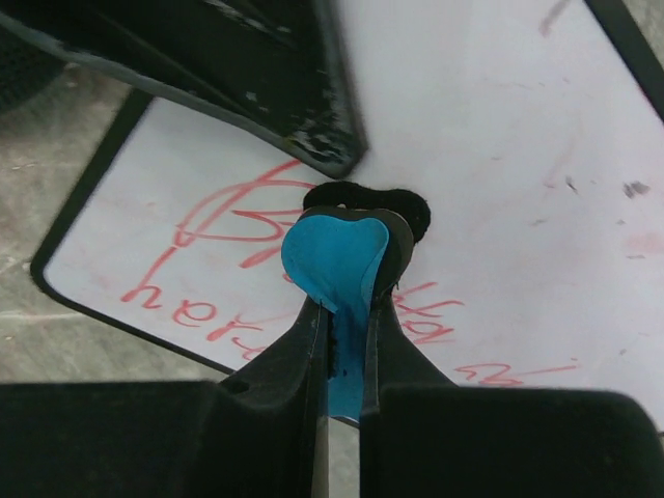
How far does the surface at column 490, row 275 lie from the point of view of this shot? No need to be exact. 15cm
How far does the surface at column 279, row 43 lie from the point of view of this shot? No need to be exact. 9cm
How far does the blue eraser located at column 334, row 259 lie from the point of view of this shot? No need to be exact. 12cm
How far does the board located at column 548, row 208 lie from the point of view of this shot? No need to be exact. 13cm
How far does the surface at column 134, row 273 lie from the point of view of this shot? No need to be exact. 18cm
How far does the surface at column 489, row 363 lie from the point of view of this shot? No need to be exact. 20cm
